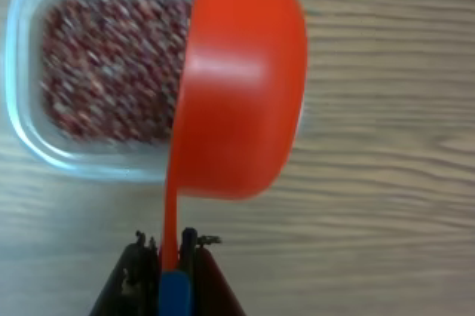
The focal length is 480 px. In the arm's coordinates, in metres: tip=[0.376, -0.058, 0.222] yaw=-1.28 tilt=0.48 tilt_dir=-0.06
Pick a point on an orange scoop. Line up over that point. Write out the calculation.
Orange scoop: at (247, 46)
Where the gripper would land: (129, 167)
Error right in the picture ≈ 0.016 m
Error up in the picture ≈ 0.045 m
Picture right, in the arm's axes = (cos(yaw), sin(yaw)) = (cos(-1.28), sin(-1.28)) = (0.287, -0.958)
Picture up, in the arm's axes = (-sin(yaw), cos(yaw)) = (0.958, 0.287)
Move = error right × picture right + error up × picture up = 0.016 × (0.287, -0.958) + 0.045 × (0.958, 0.287) = (0.048, -0.002) m
Goal = tip + move = (0.376, -0.058) + (0.048, -0.002) = (0.424, -0.060) m
Length of the move = √(0.048² + (-0.002)²) = 0.048 m
Lined up already (within 0.02 m)? 0.048 ≥ 0.02, so no
